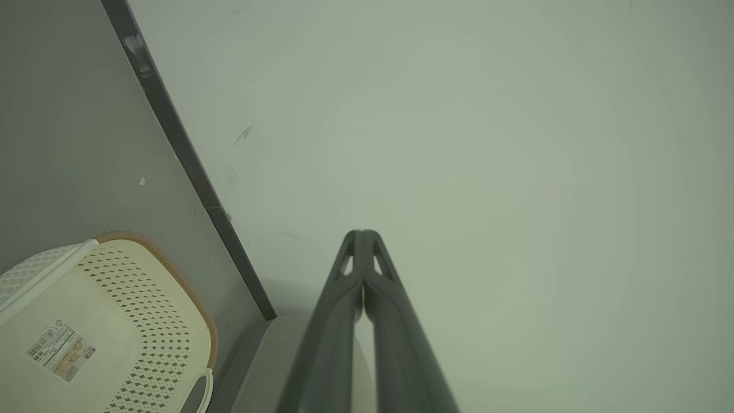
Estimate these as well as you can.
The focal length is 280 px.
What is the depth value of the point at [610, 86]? 44.1 cm
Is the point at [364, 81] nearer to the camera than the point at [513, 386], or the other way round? The point at [364, 81]
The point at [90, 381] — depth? 37.9 cm
